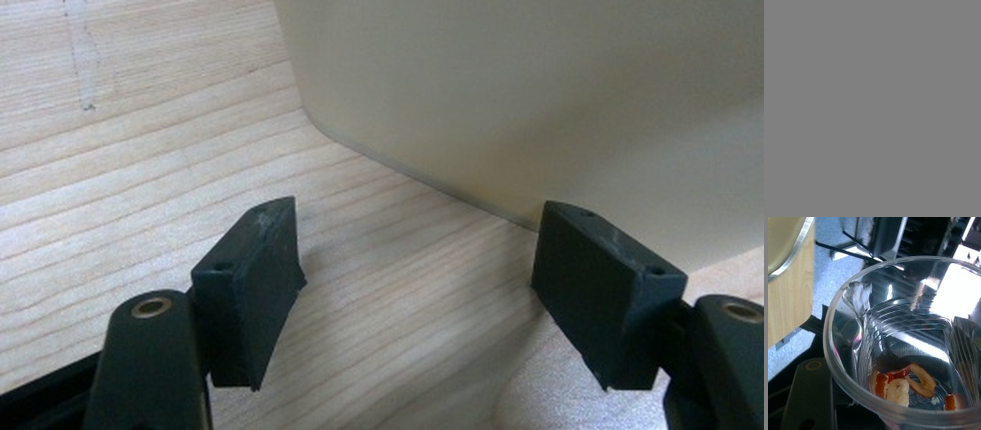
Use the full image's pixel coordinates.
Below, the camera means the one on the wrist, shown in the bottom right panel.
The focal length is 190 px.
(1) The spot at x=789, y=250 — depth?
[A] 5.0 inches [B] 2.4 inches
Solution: A
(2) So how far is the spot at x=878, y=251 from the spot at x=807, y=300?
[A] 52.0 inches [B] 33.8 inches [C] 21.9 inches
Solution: B
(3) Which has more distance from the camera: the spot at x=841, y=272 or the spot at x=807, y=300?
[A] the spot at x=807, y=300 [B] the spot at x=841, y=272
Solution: B
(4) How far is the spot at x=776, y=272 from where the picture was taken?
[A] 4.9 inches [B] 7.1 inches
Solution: A
